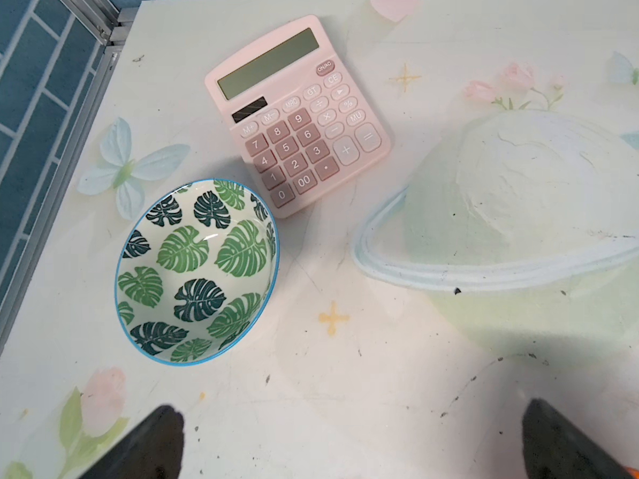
Q1. For a 30 centimeters opening, is the pink calculator at (306,128) narrow enough?
A1. Yep.

Q2. Camera-to-pink calculator at (306,128) range?
A2. 31.3 centimeters.

Q3. I'm curious how wide the leaf-print bowl at (199,262) is.
A3. 11.2 centimeters.

Q4. Range to the leaf-print bowl at (199,262)?
A4. 29.7 centimeters.

